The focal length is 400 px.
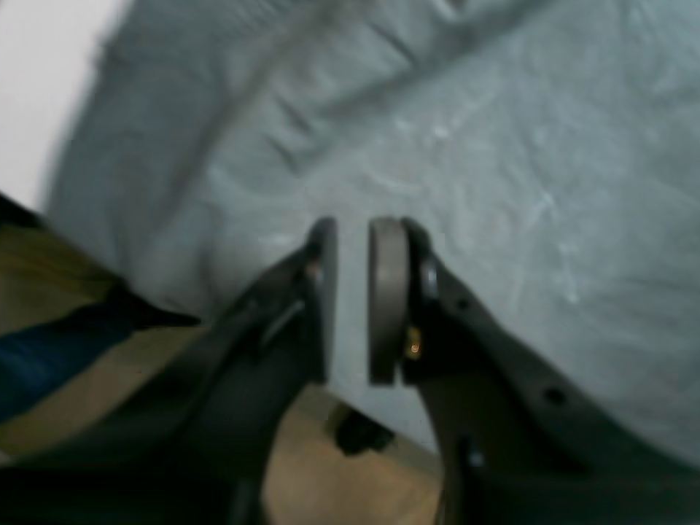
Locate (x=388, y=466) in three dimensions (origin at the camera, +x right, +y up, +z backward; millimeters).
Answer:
(106, -564, -1086)

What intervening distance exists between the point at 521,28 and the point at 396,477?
1167 millimetres

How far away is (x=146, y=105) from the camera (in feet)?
0.57

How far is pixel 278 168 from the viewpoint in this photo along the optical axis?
0.593 ft

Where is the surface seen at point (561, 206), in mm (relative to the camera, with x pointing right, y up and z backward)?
(97, 26, -179)

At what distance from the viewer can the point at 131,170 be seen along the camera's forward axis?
182mm

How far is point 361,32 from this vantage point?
0.17 m

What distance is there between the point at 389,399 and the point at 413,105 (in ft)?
0.48

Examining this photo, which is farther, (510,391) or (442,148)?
(442,148)

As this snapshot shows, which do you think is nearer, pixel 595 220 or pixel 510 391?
pixel 510 391

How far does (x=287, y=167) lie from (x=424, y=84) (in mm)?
69

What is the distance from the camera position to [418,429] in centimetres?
21.2

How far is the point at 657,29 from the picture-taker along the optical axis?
6.33 inches

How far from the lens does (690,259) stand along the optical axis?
185mm

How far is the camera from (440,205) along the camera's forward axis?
0.598 ft

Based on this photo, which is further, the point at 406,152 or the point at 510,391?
the point at 406,152

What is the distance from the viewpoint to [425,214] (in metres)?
0.18

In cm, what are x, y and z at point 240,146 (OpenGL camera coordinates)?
(-4.9, 5.2, -17.9)

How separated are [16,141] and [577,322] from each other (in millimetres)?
274

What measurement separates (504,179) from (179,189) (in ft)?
0.48
